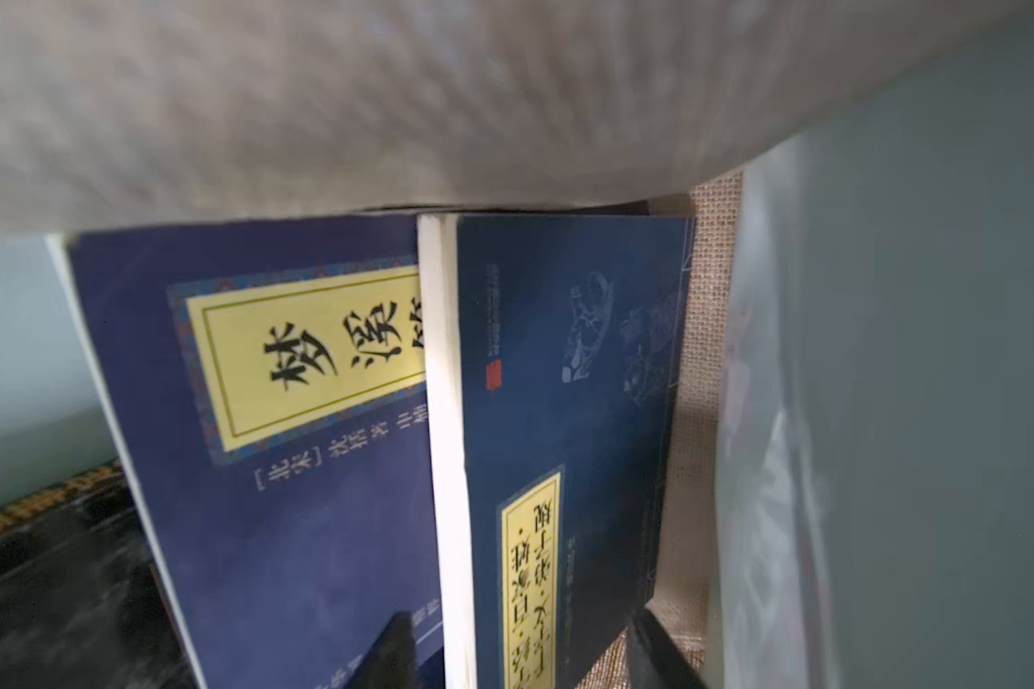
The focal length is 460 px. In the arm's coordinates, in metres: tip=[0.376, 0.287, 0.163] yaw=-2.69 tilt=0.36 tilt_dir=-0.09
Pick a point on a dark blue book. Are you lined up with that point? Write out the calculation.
Dark blue book: pixel (566, 439)
Going straight down, the gripper lands at: (570, 470)
Gap right in the picture ≈ -0.002 m
Gap up in the picture ≈ 0.010 m
Picture right, in the arm's axes = (cos(yaw), sin(yaw)) = (cos(-2.69), sin(-2.69)) = (-0.900, -0.436)
Picture up, in the arm's axes = (-sin(yaw), cos(yaw)) = (0.436, -0.900)
Move = gap right × picture right + gap up × picture up = -0.002 × (-0.900, -0.436) + 0.010 × (0.436, -0.900) = (0.006, -0.008) m
New position = tip + move = (0.376, 0.287) + (0.006, -0.008) = (0.382, 0.279) m
Distance to move = √(0.006² + (-0.008)²) = 0.010 m
Lined up (within 0.02 m)? 0.010 < 0.02, so yes
